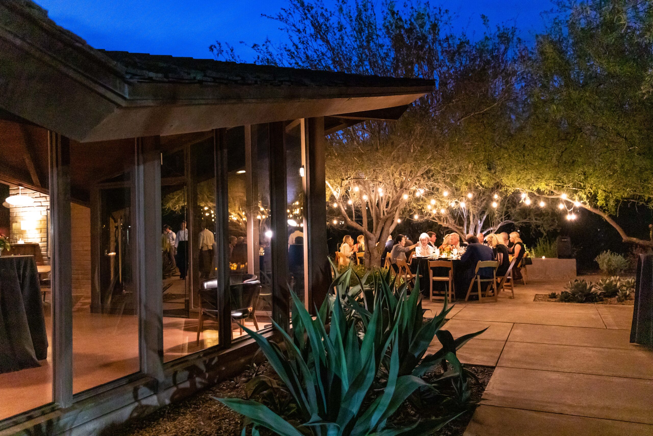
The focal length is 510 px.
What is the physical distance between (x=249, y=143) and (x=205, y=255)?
4.54ft

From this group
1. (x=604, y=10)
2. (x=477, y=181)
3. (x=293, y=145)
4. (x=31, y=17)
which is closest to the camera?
(x=31, y=17)

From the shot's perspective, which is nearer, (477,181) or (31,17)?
(31,17)

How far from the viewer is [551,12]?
511 inches

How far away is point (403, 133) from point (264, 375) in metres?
8.35

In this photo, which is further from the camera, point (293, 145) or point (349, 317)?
point (293, 145)

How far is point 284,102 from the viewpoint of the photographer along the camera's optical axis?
4449mm

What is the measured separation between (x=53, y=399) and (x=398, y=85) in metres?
4.69

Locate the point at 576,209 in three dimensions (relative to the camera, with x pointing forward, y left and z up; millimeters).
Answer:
(21094, -10269, 367)

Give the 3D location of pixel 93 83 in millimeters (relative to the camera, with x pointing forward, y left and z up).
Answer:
(2680, 1217, 702)

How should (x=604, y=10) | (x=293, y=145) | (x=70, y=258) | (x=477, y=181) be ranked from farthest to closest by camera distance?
1. (x=477, y=181)
2. (x=604, y=10)
3. (x=293, y=145)
4. (x=70, y=258)

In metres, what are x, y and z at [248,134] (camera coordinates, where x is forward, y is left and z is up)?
(5.70, 0.86, 0.93)

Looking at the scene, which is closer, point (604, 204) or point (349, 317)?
point (349, 317)

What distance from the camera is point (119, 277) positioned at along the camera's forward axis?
506cm

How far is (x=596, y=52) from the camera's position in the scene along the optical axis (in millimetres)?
11266

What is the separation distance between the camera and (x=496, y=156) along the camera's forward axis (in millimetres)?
13258

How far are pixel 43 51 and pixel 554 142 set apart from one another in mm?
12624

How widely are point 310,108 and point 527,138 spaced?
9.78m

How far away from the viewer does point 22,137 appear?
12.8 ft

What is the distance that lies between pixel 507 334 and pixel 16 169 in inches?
229

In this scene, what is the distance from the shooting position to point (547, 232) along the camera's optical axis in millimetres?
24266

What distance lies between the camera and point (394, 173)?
12234mm

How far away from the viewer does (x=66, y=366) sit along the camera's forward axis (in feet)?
11.4
